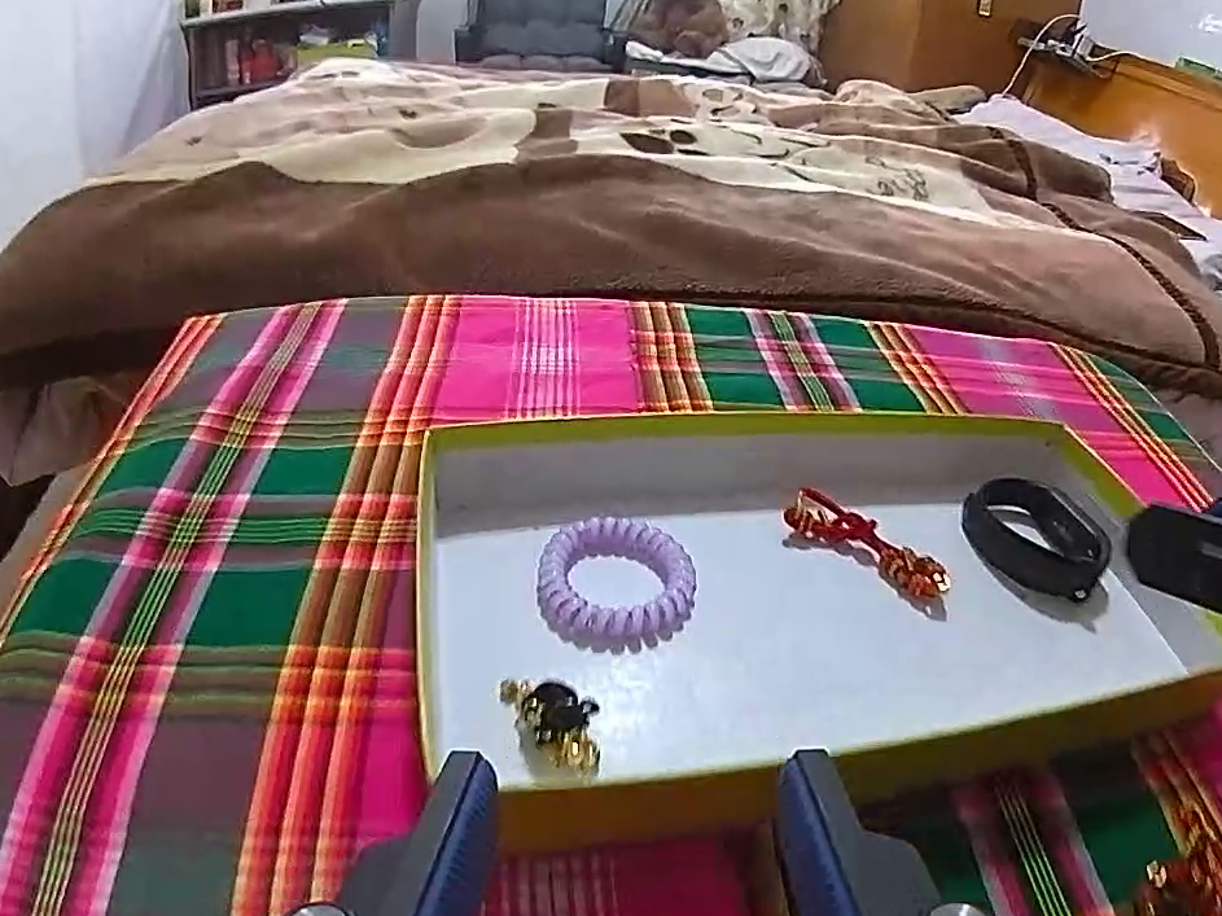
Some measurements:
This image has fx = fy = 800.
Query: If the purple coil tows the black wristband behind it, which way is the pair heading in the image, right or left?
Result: left
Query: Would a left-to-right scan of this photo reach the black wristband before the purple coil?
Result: no
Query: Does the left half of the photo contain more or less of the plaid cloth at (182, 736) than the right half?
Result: more
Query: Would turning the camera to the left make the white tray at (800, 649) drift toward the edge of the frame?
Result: yes
